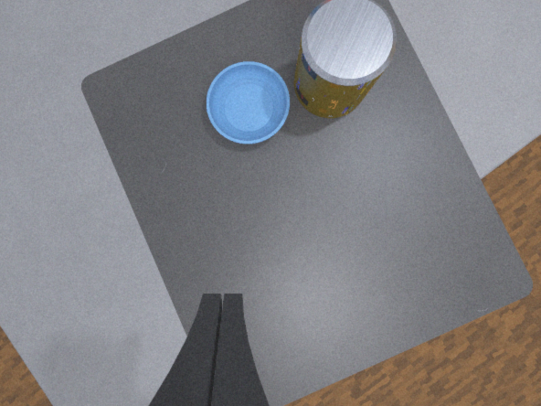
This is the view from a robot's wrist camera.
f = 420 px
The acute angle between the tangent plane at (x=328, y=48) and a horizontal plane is 0°.
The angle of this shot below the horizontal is 87°.
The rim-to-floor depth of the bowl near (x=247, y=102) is 2 centimeters.
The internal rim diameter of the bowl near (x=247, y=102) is 8 centimeters.
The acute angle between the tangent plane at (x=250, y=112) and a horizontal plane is 0°.
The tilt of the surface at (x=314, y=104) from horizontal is 90°.
